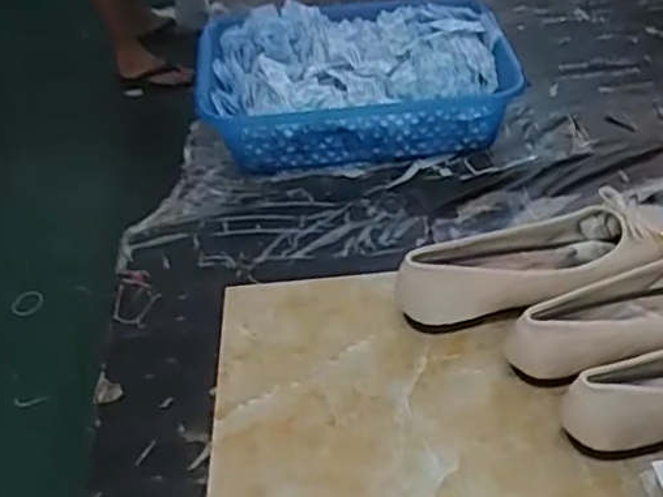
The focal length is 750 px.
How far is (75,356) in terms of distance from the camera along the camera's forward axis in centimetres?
220.8

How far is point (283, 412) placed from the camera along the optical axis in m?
0.544

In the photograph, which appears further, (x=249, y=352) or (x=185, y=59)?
(x=185, y=59)

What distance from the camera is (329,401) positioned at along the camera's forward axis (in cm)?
54.5

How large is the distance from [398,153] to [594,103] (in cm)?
24.1

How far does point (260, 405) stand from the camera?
0.553 m

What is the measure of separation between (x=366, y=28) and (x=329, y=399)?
0.495m

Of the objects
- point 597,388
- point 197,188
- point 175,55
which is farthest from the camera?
point 175,55

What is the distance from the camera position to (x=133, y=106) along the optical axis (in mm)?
2722

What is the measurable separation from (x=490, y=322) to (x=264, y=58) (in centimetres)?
42.7

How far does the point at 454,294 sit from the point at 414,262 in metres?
0.043

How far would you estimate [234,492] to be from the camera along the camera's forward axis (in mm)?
497

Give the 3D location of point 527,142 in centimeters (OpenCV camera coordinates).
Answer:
(21.4, -11.5, 80.6)

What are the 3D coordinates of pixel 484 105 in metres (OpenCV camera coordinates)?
(0.155, -0.144, 0.756)

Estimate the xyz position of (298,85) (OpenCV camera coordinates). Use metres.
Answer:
(-0.033, -0.170, 0.816)

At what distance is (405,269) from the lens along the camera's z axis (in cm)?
56.3

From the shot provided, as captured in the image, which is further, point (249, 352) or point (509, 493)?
point (249, 352)

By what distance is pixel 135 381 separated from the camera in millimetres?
603

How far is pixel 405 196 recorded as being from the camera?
0.755 meters

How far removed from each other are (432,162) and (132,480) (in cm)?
45.0

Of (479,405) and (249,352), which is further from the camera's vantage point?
(249,352)

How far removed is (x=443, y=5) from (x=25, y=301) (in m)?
1.331

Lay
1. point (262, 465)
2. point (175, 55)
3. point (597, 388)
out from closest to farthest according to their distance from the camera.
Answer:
point (597, 388), point (262, 465), point (175, 55)
